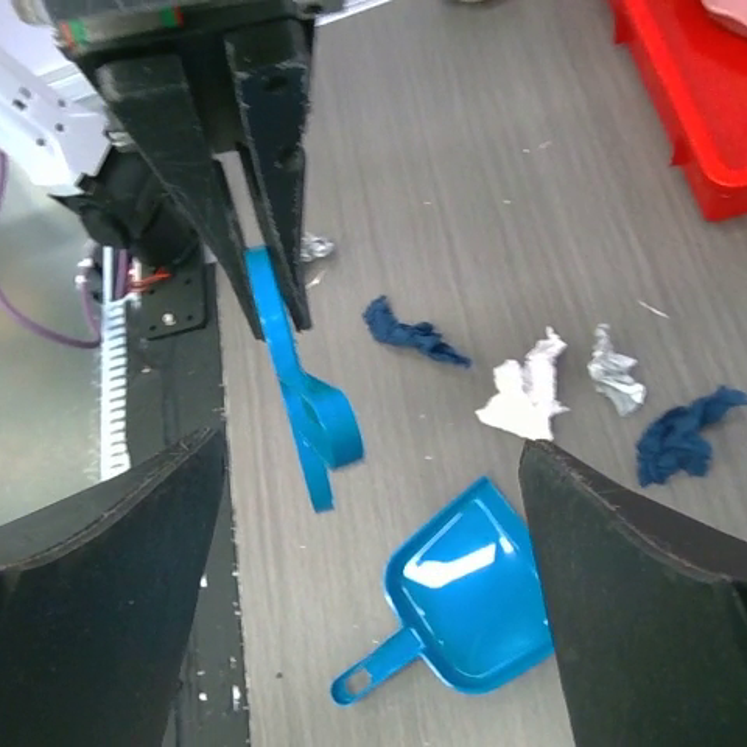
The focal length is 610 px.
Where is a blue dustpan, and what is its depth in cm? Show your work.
Location: (464, 592)
Edge pixels: (389, 563), (496, 689)
Apparent size = sqrt((496 - 389)^2 + (689 - 563)^2) = 165 px
True size ≈ 11.2 cm
Depth = focal length * true size / apparent size = 610 * 11.2 / 165 = 41.4 cm
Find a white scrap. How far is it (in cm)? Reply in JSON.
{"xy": [523, 408], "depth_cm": 46.1}
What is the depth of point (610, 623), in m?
0.091
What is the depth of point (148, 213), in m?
0.523
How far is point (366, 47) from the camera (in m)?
0.646
